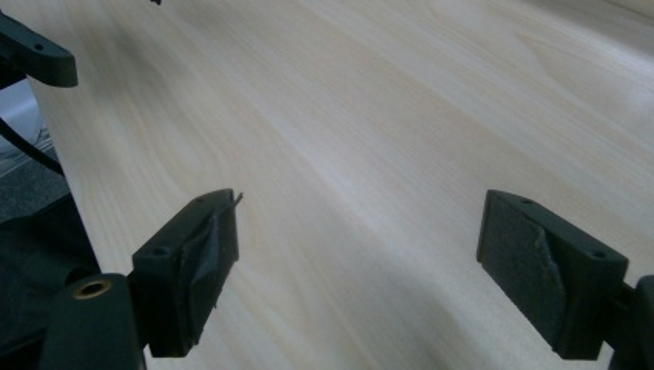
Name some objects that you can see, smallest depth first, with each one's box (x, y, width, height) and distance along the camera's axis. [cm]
1. black plastic part: [477, 191, 151, 168], 8.6 cm
2. black plastic part: [0, 12, 77, 76], 14.8 cm

